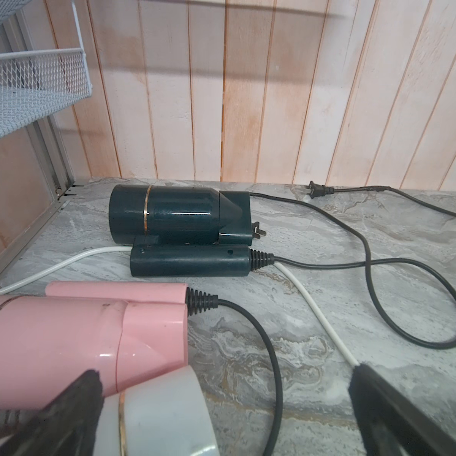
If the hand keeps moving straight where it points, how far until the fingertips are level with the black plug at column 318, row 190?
Estimated 329 millimetres.
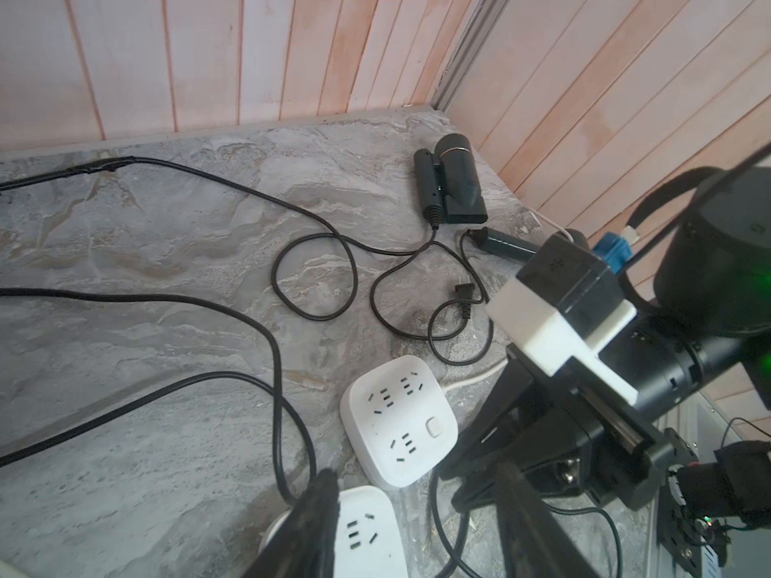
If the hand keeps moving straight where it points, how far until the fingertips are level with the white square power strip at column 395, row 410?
Estimated 156 millimetres.
